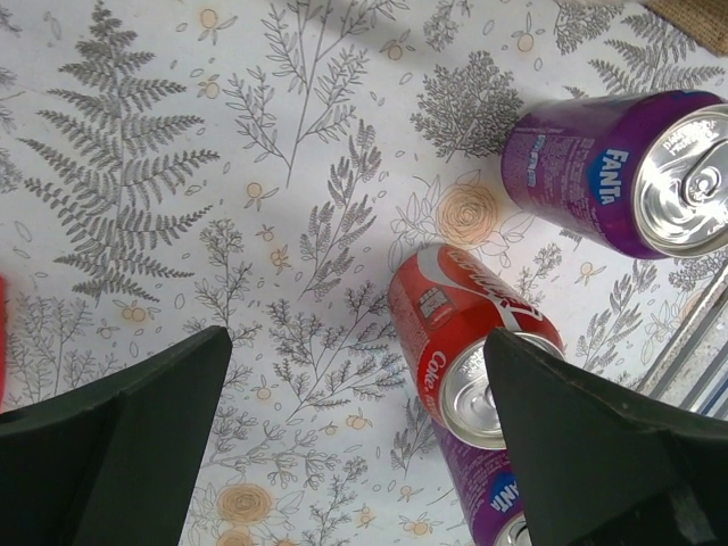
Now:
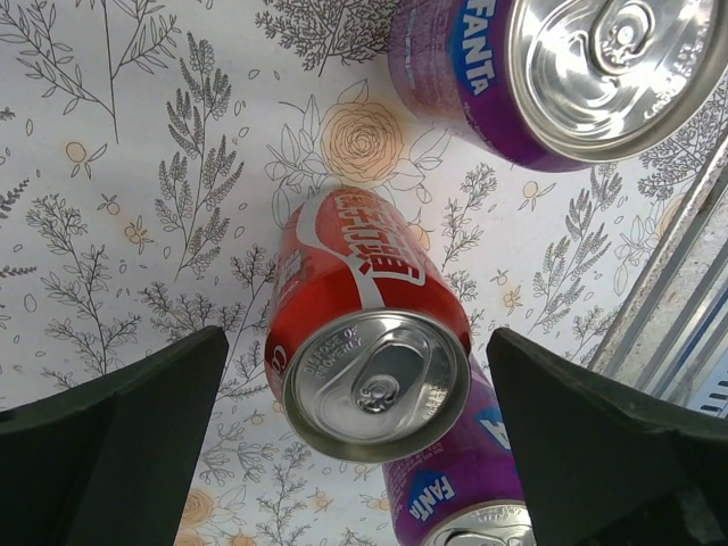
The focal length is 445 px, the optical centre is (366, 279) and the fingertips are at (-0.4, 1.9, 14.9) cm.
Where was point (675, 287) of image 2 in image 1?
[690, 364]
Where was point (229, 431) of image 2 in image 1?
[304, 438]
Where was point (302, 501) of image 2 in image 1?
[348, 514]
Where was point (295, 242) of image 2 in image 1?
[424, 282]
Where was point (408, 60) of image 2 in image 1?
[533, 167]
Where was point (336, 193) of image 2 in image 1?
[445, 249]
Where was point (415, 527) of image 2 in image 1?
[492, 520]
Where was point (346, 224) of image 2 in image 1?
[470, 273]
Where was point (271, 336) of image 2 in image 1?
[428, 345]
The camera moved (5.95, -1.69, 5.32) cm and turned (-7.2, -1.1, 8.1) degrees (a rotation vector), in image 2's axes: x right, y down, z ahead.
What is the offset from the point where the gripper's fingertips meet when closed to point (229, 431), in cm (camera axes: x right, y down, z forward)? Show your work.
In image 1: (304, 438)
Lens distortion: small
Without the rotation = (304, 438) rotated by (7.2, 1.1, -8.1) degrees = (333, 383)
Shift in x = 333 − 229 = 104 px
Pixels from centre = 333 − 366 = -33 px
Depth = (focal length × move right − pixels from centre × move ahead) ÷ shift = (445 × 5.95 − (-33) × 5.32) ÷ 104 = (2647.75 − (-175.56)) ÷ 104 = 2823.31 ÷ 104 = 27.1 cm
Right of the camera ≈ -8.5 cm
Down from the camera ≈ 9.4 cm
From the fingertips = (right, down, depth) − fingertips = (-8.5, 9.4, 27.1) − (-0.4, 1.9, 14.9) = (-8.1, 7.5, 12.2) cm
Would the fingertips close on that exact spot? no
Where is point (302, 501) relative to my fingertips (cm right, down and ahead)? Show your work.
In image 1: (348, 514)
Lens distortion: small
Without the rotation = (348, 514) rotated by (7.2, 1.1, -8.1) degrees = (385, 446)
Shift in x = 385 − 302 = 83 px
Pixels from centre = 385 − 366 = 19 px
Depth = (focal length × move right − pixels from centre × move ahead) ÷ shift = (445 × 5.95 − 19 × 5.32) ÷ 83 = (2647.75 − 101.08) ÷ 83 = 2546.67 ÷ 83 = 30.7 cm
Right of the camera ≈ -4.5 cm
Down from the camera ≈ 15.5 cm
From the fingertips = (right, down, depth) − fingertips = (-4.5, 15.5, 30.7) − (-0.4, 1.9, 14.9) = (-4.1, 13.6, 15.8) cm
Would the fingertips close on that exact spot? no
